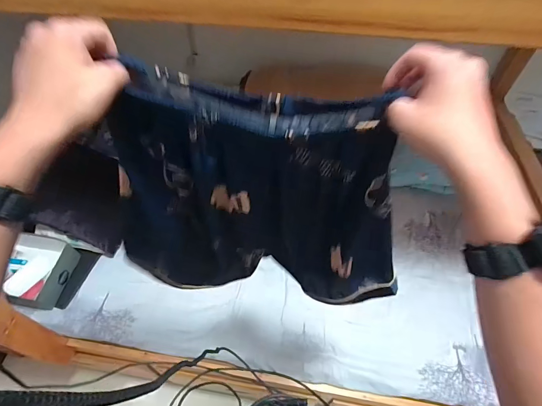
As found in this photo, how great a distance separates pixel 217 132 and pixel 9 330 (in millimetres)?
978

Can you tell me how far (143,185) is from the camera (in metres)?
0.444

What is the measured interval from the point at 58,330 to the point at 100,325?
0.150m

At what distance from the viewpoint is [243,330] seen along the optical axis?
114.6 cm

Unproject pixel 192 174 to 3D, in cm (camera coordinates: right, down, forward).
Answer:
(-10.4, -3.8, 42.1)

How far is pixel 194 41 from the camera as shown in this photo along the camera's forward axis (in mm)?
1653

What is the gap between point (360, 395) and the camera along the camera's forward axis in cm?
106.7

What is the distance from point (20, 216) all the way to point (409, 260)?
53.57 inches

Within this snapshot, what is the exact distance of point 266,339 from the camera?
112.9 centimetres

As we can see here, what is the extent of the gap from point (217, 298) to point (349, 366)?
51.3 cm

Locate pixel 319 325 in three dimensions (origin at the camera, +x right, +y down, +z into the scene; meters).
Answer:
(0.171, 0.429, 1.122)

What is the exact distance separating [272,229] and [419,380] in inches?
35.53

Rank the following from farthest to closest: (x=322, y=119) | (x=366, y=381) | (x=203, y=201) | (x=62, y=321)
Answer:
(x=62, y=321) > (x=366, y=381) > (x=203, y=201) > (x=322, y=119)

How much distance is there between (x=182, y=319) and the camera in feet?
3.850

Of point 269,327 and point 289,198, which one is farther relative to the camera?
point 269,327

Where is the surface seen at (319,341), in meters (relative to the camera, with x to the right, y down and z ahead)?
(0.165, 0.477, 1.101)

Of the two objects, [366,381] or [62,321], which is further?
[62,321]

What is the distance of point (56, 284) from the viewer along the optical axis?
45.84 inches

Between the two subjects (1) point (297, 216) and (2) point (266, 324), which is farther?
(2) point (266, 324)

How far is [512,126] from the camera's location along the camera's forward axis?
1.350m

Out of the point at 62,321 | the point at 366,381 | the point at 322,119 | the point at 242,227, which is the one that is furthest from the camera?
the point at 62,321

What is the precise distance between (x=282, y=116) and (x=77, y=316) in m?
1.187

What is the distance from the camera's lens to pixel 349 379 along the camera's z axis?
1.045 m
